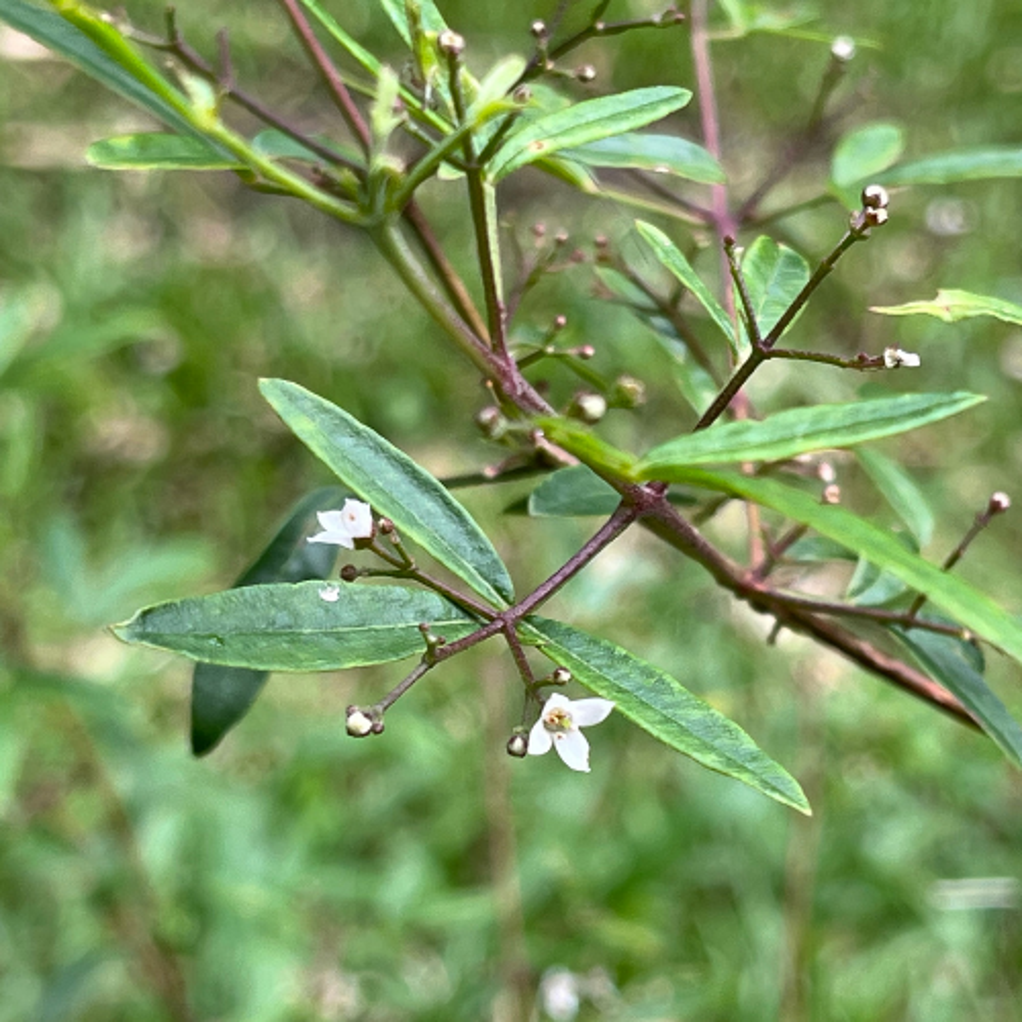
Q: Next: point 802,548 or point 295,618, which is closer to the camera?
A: Point 295,618
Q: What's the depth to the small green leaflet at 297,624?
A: 5.7 inches
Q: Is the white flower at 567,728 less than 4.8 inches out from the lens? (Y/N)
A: N
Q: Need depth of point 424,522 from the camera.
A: 6.0 inches
